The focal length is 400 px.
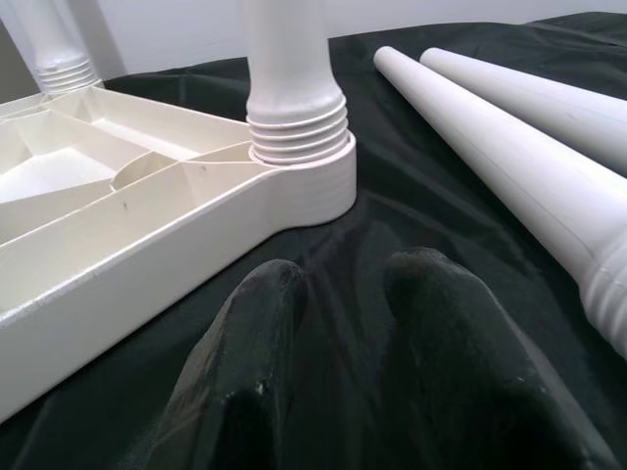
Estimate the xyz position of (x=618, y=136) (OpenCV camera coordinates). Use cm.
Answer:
(13.9, -4.3, 17.9)

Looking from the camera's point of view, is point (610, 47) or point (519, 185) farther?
point (610, 47)

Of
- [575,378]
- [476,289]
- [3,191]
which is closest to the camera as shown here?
[476,289]

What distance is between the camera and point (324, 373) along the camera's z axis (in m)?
0.13

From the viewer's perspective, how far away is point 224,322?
2.66 inches

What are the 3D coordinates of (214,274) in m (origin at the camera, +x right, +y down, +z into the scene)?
(-0.043, 0.019, 0.173)

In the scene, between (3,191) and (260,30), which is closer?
(260,30)

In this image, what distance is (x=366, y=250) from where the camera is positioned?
0.18 metres

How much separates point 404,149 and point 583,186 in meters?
0.13

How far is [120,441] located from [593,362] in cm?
14.3

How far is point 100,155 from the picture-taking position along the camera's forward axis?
308 mm

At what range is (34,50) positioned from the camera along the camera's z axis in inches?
16.79

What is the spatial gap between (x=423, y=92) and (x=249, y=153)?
140 millimetres

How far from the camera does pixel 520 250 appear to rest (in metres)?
0.16

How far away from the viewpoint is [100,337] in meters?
0.14

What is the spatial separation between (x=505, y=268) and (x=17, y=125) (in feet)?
1.24

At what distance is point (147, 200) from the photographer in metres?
0.20

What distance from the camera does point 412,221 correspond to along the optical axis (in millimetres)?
191

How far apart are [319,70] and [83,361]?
0.14 m

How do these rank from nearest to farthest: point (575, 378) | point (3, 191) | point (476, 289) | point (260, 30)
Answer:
1. point (476, 289)
2. point (575, 378)
3. point (260, 30)
4. point (3, 191)

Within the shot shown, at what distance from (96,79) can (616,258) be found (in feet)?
1.68

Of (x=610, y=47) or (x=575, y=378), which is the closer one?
(x=575, y=378)

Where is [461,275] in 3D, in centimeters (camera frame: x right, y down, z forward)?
(2.9, 0.9, 7.6)
